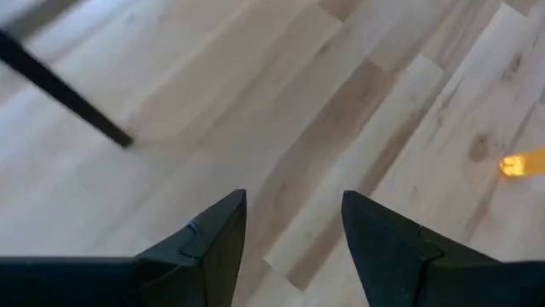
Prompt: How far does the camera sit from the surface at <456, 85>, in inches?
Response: 12.0 inches.

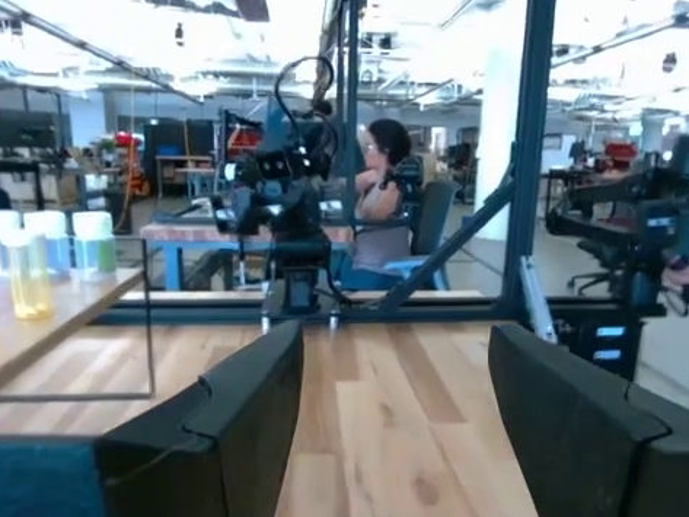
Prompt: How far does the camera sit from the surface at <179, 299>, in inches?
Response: 32.9 inches.

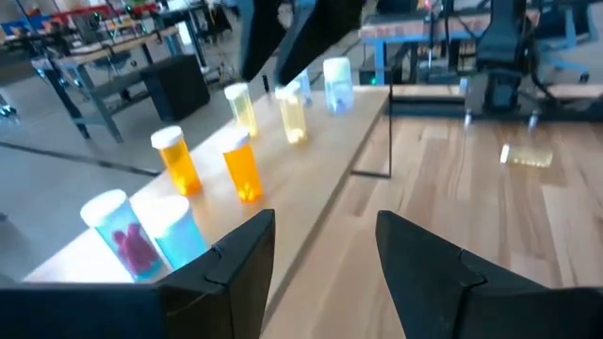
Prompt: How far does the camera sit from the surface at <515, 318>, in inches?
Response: 1.9 inches.

